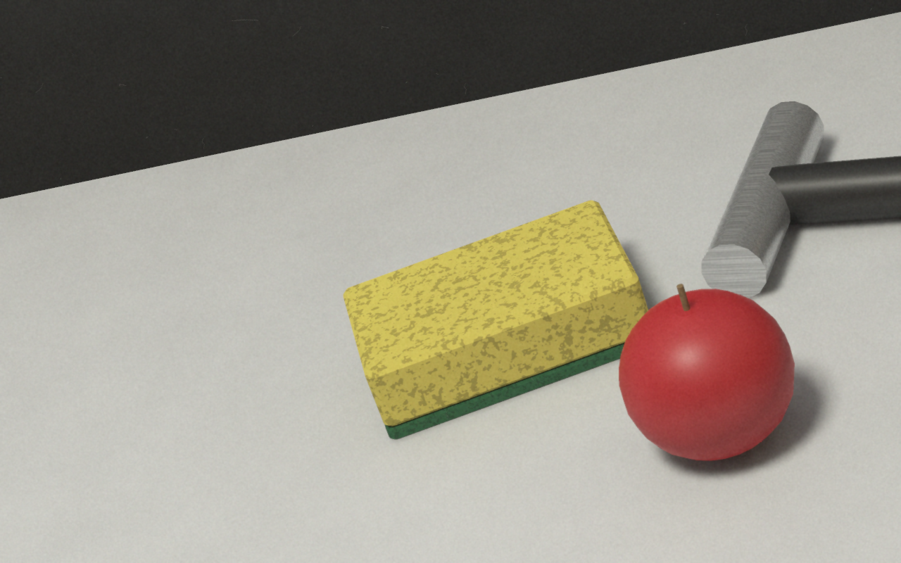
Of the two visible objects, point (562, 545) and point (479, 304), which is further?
point (479, 304)

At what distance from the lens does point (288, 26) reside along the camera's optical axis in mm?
1322

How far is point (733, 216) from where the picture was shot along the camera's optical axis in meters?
0.904

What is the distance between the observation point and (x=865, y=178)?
0.905m

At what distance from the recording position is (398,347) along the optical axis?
0.885 meters

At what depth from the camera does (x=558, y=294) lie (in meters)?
0.882

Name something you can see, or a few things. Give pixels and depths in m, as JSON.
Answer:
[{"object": "sponge", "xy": [495, 318], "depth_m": 0.881}]

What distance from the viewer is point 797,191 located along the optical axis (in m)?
0.917

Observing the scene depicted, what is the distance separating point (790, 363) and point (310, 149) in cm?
39.6

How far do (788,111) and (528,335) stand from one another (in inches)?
6.71

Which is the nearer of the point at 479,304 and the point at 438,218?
the point at 479,304

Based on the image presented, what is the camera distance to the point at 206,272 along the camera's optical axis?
3.466 feet

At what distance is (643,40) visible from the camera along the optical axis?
129.5cm

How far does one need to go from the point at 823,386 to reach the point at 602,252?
112 mm

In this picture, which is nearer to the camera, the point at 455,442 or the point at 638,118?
the point at 455,442

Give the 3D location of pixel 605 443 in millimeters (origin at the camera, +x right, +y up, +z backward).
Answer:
(59, -61, -847)

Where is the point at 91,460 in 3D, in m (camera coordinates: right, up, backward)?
(-0.152, -0.076, -0.947)

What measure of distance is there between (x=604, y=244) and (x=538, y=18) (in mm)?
417
